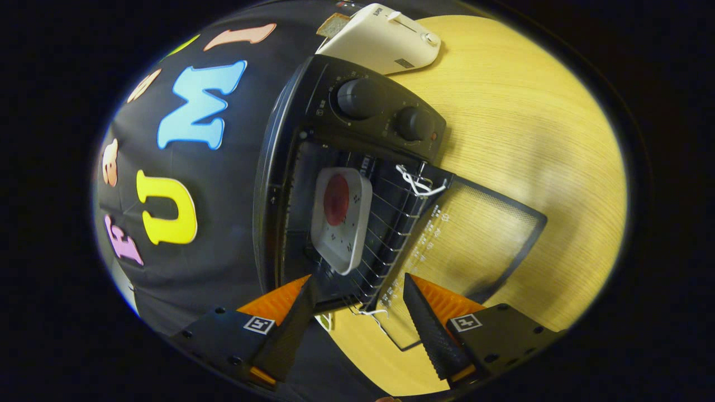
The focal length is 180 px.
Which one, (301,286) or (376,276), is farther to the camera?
(376,276)

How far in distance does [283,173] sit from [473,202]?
0.188 meters

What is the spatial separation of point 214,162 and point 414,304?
23.81 inches

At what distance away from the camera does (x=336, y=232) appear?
26.6 centimetres

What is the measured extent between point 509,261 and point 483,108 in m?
0.204

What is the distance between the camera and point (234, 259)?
1.626 ft

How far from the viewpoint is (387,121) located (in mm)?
135

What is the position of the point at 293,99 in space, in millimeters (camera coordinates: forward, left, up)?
(93, 46, 79)

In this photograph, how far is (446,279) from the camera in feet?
0.610

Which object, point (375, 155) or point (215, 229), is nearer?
point (375, 155)

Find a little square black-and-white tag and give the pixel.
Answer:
[465,322]

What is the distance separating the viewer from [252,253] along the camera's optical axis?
1.746 ft

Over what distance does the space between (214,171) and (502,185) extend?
65.3 cm

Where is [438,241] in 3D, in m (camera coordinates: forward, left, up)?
(0.204, -0.093, -0.054)

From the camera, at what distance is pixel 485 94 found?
0.145m

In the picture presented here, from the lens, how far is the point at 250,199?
490mm

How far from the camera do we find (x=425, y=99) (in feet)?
0.752

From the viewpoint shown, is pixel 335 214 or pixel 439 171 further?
pixel 335 214
